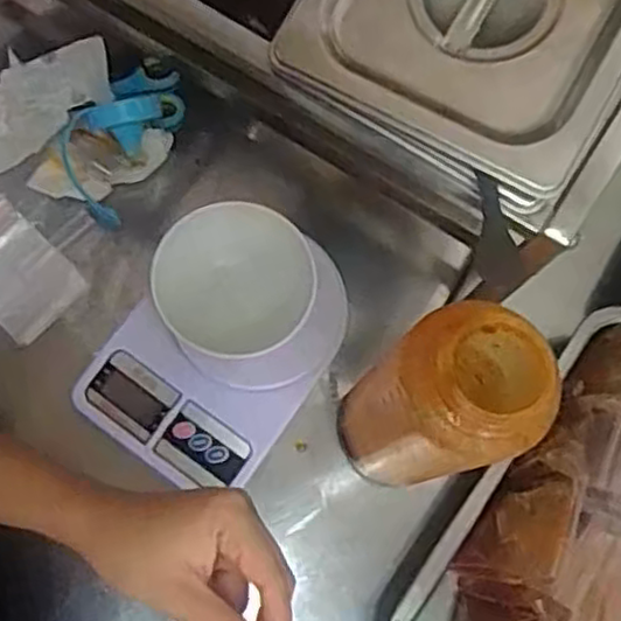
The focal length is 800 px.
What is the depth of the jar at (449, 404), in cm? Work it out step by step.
Opposite edges: (342, 400), (561, 400)
Real size: about 12.7 cm
Apparent size = 561 - 342 = 219 px
Distance from the camera = focal length * real size / apparent size = 800 * 12.7 / 219 = 46.4 cm
